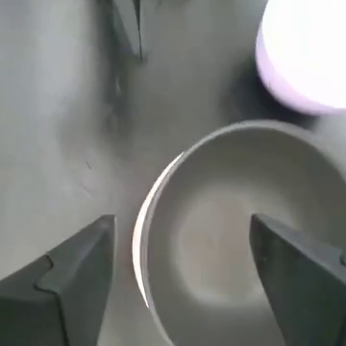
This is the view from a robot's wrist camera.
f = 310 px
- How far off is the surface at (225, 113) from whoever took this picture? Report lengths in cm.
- 35.3 cm or so.
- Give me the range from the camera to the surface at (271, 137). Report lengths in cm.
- Its depth is about 21.2 cm.
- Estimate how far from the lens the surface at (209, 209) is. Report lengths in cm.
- Looks like 24.3 cm.
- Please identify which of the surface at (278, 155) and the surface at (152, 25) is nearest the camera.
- Pretty sure it's the surface at (278, 155).
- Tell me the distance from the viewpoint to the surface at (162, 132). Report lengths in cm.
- Looks like 33.4 cm.
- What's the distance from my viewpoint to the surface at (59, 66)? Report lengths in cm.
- The surface at (59, 66) sits about 32.9 cm away.
